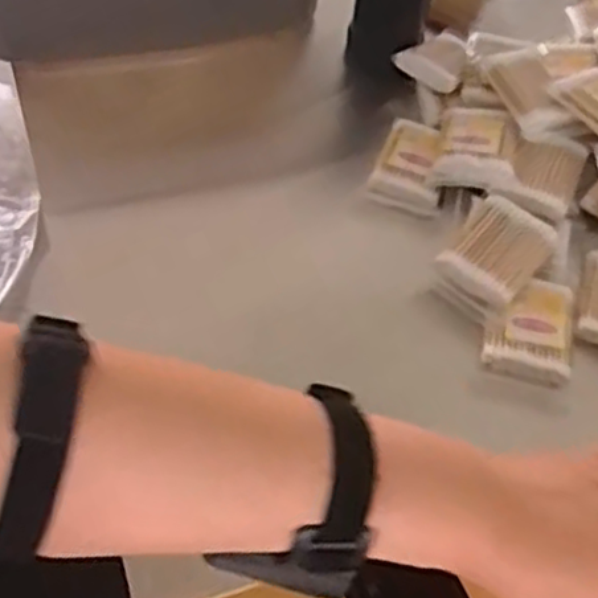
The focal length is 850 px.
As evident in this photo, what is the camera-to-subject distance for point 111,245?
0.86 m

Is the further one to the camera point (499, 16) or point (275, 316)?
point (499, 16)

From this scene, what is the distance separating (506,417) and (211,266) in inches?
14.97

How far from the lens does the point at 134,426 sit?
332mm

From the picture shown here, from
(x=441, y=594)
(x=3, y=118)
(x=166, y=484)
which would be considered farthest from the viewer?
(x=3, y=118)

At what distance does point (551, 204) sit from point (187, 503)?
1.315 feet

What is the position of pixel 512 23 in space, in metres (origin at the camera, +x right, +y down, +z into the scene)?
(0.196, -0.254, 0.775)

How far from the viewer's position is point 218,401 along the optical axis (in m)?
0.34

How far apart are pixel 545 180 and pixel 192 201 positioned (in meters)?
0.37

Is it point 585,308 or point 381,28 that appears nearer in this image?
point 585,308

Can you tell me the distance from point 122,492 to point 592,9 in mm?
649

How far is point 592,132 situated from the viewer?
2.188 ft

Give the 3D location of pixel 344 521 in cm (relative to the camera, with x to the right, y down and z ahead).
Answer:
(1.8, 9.0, 37.4)

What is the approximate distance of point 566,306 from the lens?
2.039ft

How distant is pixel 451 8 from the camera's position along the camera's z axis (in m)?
0.77

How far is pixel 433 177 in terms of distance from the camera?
25.85 inches

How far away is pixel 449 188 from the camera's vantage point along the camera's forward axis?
663 millimetres

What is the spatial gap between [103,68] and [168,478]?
51.8 centimetres

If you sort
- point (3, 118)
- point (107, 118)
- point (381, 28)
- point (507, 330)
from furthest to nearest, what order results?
point (3, 118), point (107, 118), point (381, 28), point (507, 330)

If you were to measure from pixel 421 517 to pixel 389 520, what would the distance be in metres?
0.01

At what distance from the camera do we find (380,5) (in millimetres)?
708

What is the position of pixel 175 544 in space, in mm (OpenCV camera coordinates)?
(-51, 98, 360)

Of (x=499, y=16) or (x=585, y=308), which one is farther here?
(x=499, y=16)
